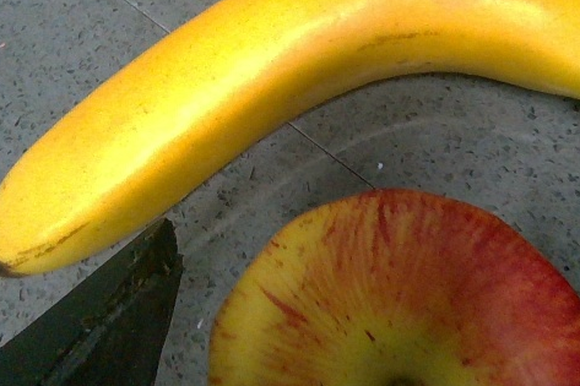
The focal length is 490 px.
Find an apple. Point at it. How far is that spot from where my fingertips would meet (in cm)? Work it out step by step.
Where the fingertips would meet: at (369, 224), depth ~ 10.2 cm
Apple: at (426, 311), depth ~ 7.4 cm
Ahead = object depth - fingertip depth = 7.4 - 10.2 = -2.8 cm
Right of the fingertips ~ 0.6 cm
Down from the fingertips ~ 0.7 cm
Total distance = sqrt(ahead**2 + right**2 + down**2) = sqrt((-2.8)**2 + 0.6**2 + 0.7**2) = 2.9 cm
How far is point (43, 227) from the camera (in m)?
0.123
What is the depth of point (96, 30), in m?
0.192
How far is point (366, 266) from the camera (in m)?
0.078
